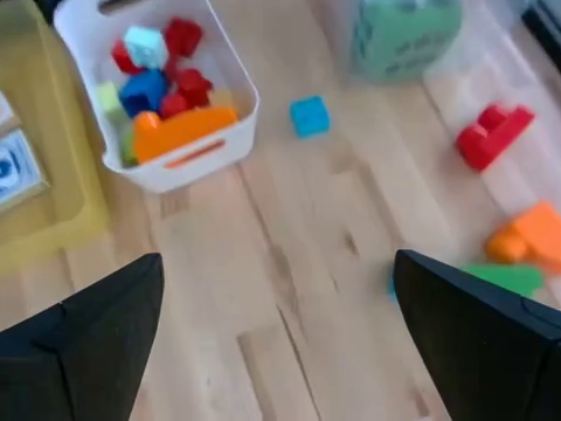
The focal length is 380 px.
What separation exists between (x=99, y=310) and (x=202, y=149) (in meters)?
0.259

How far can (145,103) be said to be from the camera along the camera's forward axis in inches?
13.91

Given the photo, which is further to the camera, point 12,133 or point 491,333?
point 12,133

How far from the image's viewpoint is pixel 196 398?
31.9 cm

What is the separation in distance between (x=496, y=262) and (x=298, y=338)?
18.9cm

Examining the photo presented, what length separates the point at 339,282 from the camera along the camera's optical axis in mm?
350

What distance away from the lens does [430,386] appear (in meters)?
0.326

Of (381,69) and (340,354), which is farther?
(381,69)

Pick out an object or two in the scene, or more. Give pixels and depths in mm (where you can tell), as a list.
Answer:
- red block (494, 129): 367 mm
- green block (499, 278)
- blue block (310, 115): 375 mm
- orange block (541, 239): 333 mm

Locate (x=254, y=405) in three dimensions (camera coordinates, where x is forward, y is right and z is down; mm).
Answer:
(319, -23, 164)

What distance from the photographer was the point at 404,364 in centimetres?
33.1

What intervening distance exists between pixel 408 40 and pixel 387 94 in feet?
0.228

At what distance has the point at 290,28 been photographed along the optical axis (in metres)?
0.432

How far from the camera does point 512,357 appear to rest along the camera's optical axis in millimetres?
70

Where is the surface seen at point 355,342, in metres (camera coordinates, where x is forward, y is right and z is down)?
(0.335, 0.065, 0.114)

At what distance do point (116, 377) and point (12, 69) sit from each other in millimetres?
472

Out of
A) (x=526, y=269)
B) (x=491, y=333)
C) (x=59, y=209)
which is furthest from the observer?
(x=59, y=209)

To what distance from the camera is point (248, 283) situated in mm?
348
